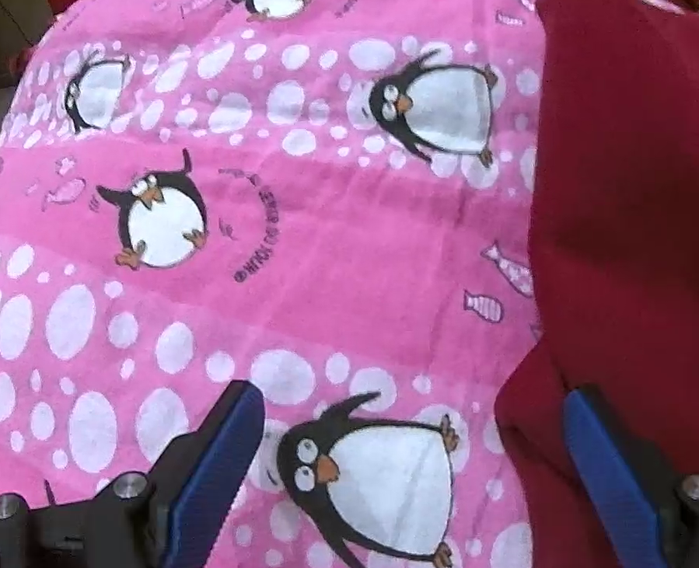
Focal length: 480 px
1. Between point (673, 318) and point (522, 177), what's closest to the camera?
point (673, 318)
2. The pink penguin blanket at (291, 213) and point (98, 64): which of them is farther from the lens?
point (98, 64)
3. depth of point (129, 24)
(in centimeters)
approximately 22.4 centimeters
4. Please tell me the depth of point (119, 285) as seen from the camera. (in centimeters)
approximately 14.8 centimeters
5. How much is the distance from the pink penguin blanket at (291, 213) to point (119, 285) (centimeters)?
approximately 6.6 centimeters
